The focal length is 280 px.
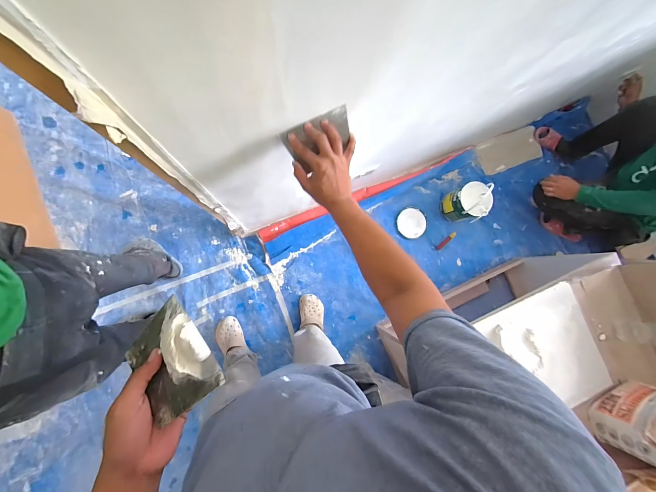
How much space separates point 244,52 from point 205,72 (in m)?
0.054

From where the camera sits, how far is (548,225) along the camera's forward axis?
1.528 meters

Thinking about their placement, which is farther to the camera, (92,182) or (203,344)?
(92,182)

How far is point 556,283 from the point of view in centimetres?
101.1

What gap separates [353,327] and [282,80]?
118.6 cm

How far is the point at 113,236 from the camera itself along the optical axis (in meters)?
1.274

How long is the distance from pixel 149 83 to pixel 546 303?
1.278m

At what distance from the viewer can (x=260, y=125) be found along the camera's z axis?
0.499 meters

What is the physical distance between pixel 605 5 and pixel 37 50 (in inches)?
37.90

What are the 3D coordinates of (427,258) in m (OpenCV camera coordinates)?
(0.530, 0.067, 1.495)

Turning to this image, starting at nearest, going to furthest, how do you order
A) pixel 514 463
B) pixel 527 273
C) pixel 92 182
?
1. pixel 514 463
2. pixel 92 182
3. pixel 527 273

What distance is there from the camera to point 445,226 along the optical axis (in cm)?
147.6

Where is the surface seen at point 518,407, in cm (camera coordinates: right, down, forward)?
(14.2, 12.0, 21.0)

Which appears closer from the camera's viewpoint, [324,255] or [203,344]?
[203,344]

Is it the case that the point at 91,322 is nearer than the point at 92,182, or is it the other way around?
the point at 91,322

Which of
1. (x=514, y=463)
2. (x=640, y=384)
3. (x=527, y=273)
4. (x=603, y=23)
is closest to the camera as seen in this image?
(x=514, y=463)

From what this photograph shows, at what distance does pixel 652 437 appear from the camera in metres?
0.828

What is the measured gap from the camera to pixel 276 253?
1371 millimetres

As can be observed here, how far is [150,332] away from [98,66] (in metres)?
0.307

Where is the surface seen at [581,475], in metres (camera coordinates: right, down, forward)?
(0.160, 0.145, 0.178)

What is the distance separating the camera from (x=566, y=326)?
40.92 inches

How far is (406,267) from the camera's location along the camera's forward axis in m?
0.448

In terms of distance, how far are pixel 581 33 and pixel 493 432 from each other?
3.010 feet
